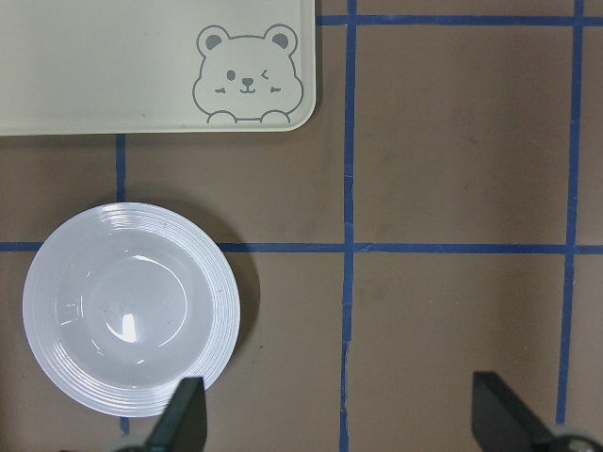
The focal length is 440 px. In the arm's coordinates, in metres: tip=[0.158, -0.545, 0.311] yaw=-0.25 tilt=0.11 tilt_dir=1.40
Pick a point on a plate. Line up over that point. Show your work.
Plate: at (133, 311)
Where the gripper would land: (318, 279)
Gap right in the image: about -0.201 m
Gap up in the image: about -0.029 m
Image right, in the arm's axes = (cos(yaw), sin(yaw)) = (cos(-0.25), sin(-0.25)) = (0.969, -0.247)
Image up, in the arm's axes = (-sin(yaw), cos(yaw)) = (0.247, 0.969)
Move = gap right * image right + gap up * image up = -0.201 * (0.969, -0.247) + (-0.029) * (0.247, 0.969) = (-0.202, 0.022) m
New position = tip + move = (0.158, -0.545) + (-0.202, 0.022) = (-0.044, -0.523) m
Distance to move = sqrt((-0.202)^2 + 0.022^2) = 0.203 m
Lined up before moving (within 0.02 m)? 0.203 >= 0.02, so no
